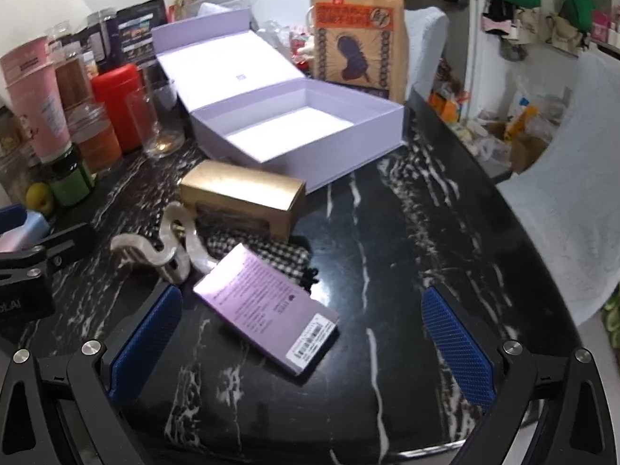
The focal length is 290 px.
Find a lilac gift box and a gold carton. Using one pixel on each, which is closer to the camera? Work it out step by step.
Lilac gift box: at (256, 114), depth: about 48.1 cm
Gold carton: at (233, 197), depth: about 22.2 cm
Compare the depths: 22.2 < 48.1
Answer: gold carton
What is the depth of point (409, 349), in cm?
17.1
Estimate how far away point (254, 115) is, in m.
0.481
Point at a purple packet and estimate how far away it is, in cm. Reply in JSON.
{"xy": [270, 310], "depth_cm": 18.0}
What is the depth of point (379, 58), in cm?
42.7
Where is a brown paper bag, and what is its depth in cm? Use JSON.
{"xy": [361, 37], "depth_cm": 42.2}
